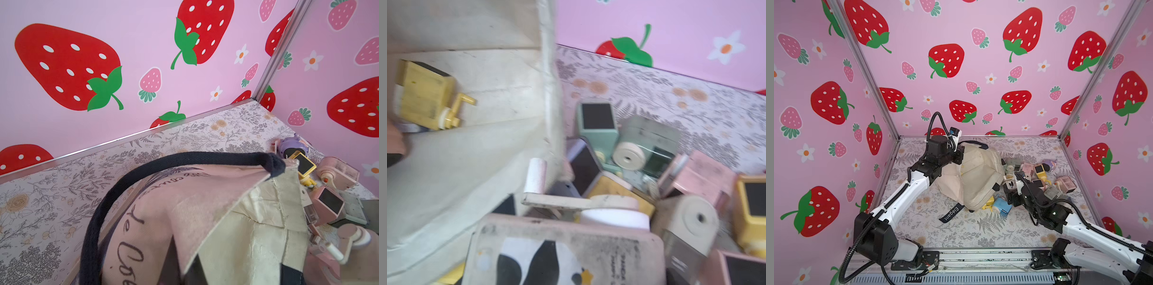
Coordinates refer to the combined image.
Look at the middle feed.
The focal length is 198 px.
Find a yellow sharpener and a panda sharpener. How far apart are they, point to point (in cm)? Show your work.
Yellow sharpener: pixel (426, 94), depth ≈ 29.5 cm
Panda sharpener: pixel (563, 282), depth ≈ 6.5 cm
Offset in the image plane ≈ 25.2 cm
Depth offset = 29.5 − 6.5 = 23.0 cm
Distance = √(offset in the image plane² + depth offset²) = √(25.2² + 23.0²) = 34.1 cm
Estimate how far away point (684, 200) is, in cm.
21.1
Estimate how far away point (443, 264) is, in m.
0.183
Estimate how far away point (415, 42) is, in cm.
29.0
